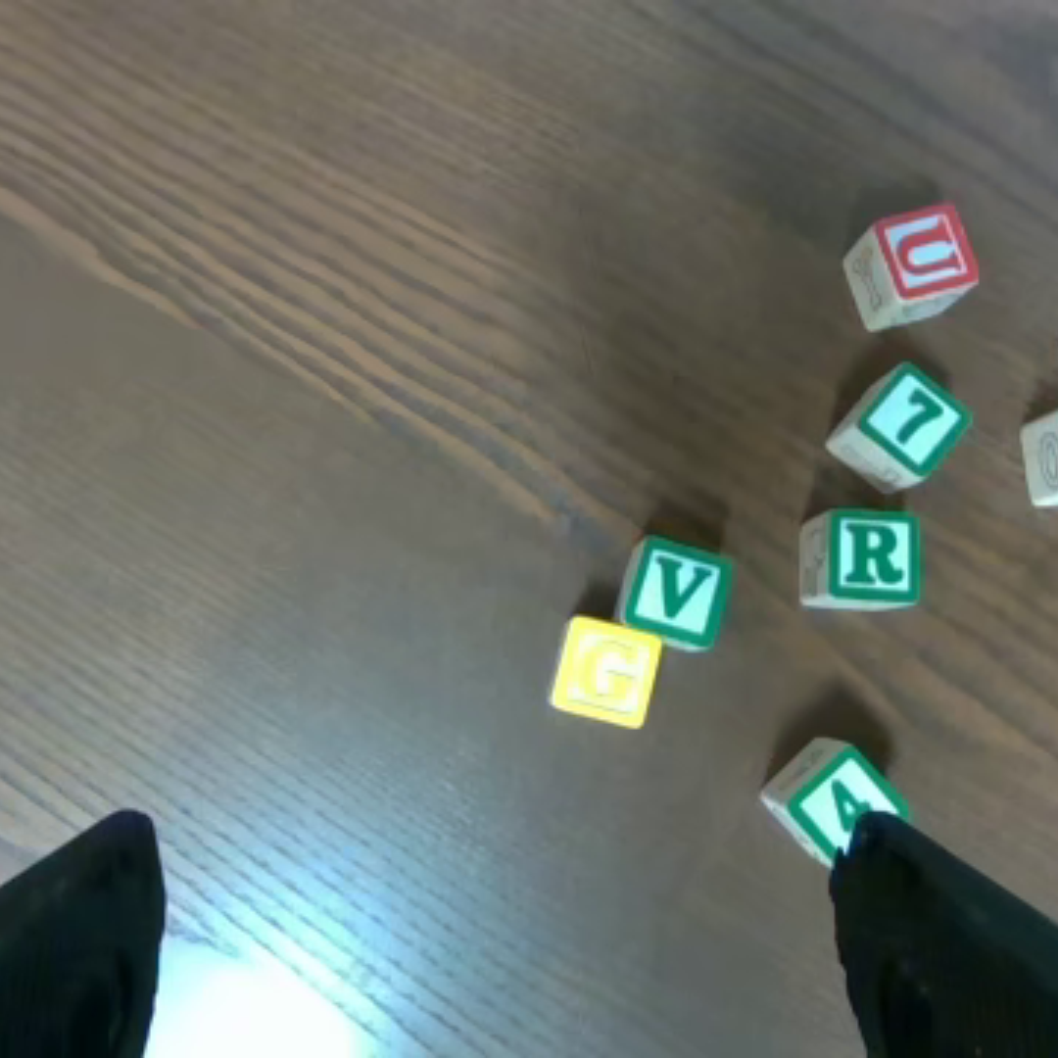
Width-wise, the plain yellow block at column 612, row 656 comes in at 31 mm.
